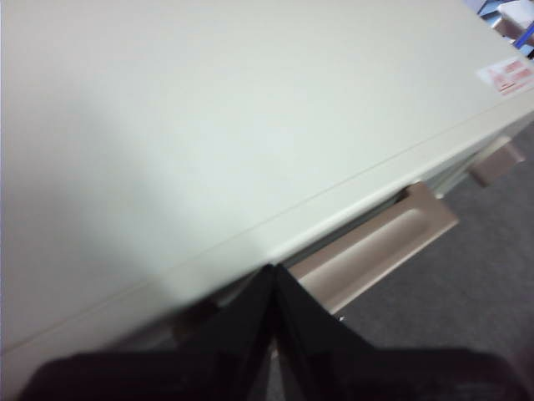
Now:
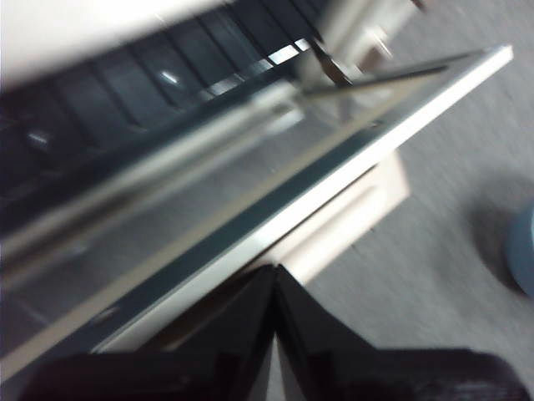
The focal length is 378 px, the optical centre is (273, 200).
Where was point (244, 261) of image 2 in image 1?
moved
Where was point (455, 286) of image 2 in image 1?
out of view
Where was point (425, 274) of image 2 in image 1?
out of view
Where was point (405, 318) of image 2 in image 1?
out of view
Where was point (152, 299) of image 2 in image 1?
on the gripper
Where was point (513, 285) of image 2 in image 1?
out of view
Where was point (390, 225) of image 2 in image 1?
hidden
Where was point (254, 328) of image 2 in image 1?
on the gripper
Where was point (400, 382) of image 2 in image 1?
on the gripper
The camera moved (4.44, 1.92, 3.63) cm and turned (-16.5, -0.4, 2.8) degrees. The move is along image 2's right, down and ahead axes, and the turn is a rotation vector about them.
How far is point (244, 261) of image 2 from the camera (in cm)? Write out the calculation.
Match in image 1: it moved, so can't triangulate
Depth by eye ≈ 11.5 cm
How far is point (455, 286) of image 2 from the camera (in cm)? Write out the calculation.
Match in image 1: out of view, so can't triangulate
Depth by eye ≈ 33.3 cm
